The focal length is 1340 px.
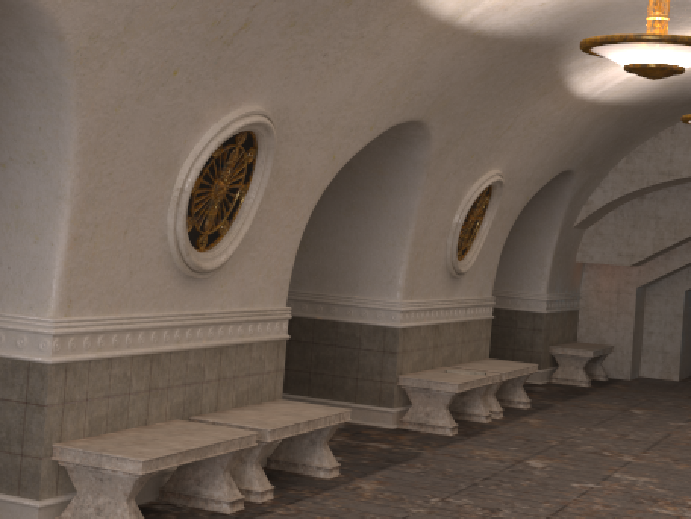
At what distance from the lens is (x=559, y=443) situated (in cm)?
1319

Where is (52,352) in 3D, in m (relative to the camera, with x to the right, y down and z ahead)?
(-1.67, 0.53, 7.59)

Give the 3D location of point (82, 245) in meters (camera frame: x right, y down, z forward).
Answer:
(-1.53, -0.08, 7.72)

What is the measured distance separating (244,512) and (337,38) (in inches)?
126

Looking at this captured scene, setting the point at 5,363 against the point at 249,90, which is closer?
the point at 5,363

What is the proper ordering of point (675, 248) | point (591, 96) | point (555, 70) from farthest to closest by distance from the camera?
point (675, 248) > point (591, 96) > point (555, 70)

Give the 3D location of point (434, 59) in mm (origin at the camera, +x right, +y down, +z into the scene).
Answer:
(700, -1584, 10713)

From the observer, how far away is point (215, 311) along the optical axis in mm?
9449

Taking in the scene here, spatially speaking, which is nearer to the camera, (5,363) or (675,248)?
(5,363)

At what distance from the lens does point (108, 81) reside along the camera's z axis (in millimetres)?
7254

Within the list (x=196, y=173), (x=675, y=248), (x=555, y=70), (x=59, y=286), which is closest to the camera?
(x=59, y=286)

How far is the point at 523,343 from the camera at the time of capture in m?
18.9

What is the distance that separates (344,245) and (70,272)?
19.4 ft

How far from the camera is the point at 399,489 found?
1006cm

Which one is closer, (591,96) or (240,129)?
(240,129)

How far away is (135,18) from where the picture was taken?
7071 mm

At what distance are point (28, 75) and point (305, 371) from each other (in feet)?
22.7

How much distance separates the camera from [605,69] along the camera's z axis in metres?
13.8

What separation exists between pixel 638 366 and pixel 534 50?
33.3 ft

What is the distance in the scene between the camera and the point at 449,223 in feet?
45.9

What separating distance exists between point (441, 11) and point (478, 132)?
3398 mm

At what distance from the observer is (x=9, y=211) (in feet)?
25.1

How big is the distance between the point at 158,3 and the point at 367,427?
6.80 metres
